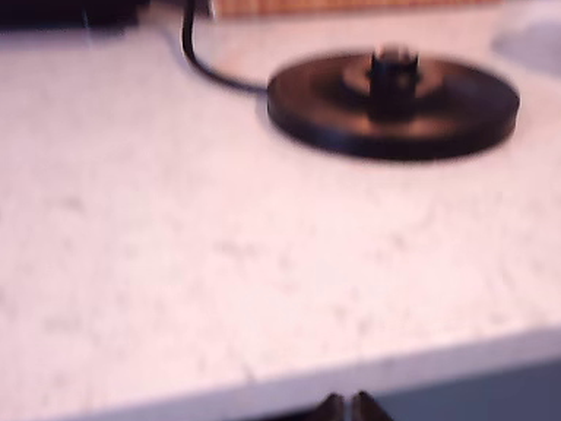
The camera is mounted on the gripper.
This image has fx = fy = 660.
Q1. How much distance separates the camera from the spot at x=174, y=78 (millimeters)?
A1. The spot at x=174, y=78 sits about 470 millimeters away.

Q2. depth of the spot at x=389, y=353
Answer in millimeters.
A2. That's 224 millimeters.

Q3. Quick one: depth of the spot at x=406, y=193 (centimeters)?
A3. Approximately 32.5 centimeters.

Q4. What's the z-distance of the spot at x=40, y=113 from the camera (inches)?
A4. The depth is 16.3 inches.

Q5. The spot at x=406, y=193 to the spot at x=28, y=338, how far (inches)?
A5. Close to 7.2 inches.

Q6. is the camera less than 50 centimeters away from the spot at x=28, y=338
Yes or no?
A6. Yes.

